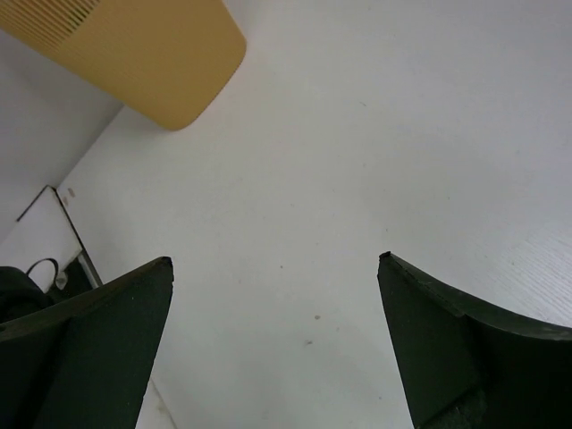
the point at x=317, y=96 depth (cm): 45
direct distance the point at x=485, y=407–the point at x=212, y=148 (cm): 48
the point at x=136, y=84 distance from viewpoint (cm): 45
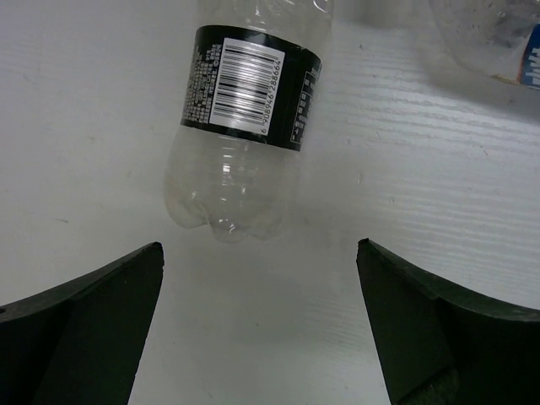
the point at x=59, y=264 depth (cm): 24
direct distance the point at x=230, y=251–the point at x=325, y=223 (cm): 6
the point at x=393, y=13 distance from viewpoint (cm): 16
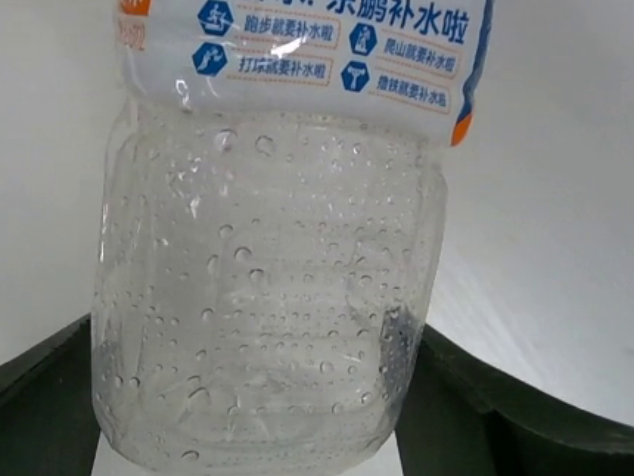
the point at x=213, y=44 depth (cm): 8
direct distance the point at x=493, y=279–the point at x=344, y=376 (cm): 26
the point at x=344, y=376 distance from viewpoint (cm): 10
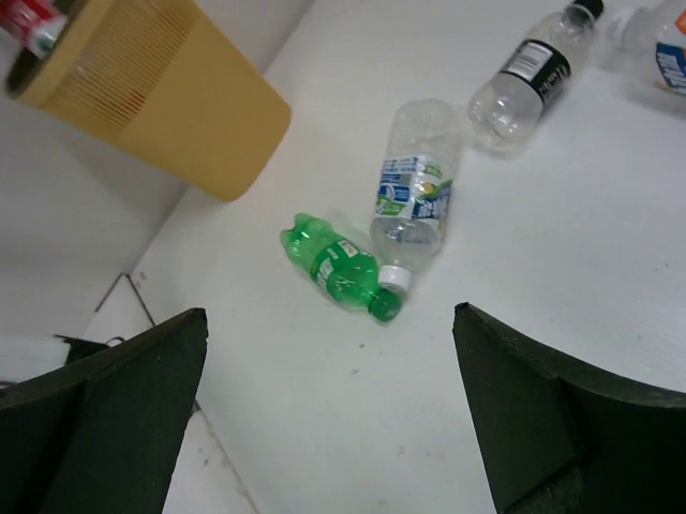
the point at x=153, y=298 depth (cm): 73
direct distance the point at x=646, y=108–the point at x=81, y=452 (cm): 45
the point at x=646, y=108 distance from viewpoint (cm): 36
